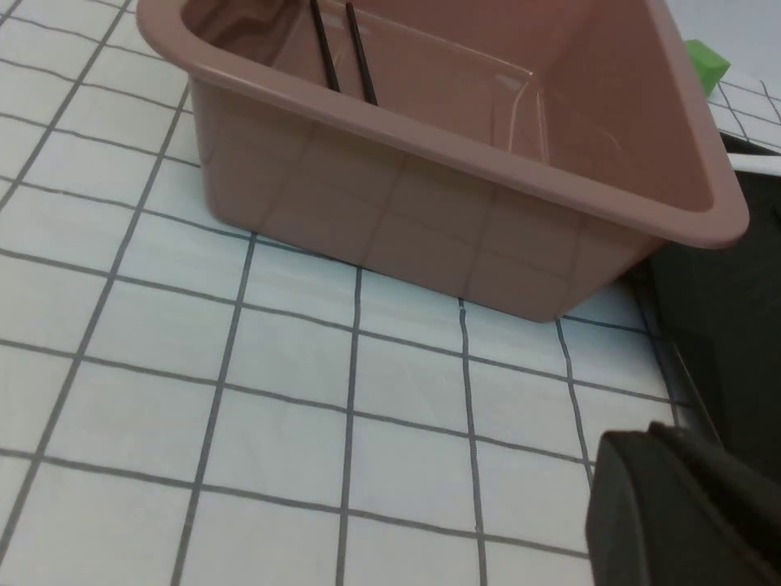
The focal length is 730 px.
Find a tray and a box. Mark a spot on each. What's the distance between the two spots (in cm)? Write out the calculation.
Tray: pixel (770, 326), depth ≈ 37.1 cm
Box: pixel (454, 211), depth ≈ 27.4 cm
Gap in the image plane ≈ 17.8 cm
Depth gap = 37.1 − 27.4 = 9.7 cm
Straight-line distance = √(gap in the image plane² + depth gap²) = √(17.8² + 9.7²) = 20.3 cm
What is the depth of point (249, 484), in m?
0.234
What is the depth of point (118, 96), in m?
0.352
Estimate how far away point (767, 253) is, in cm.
42.2
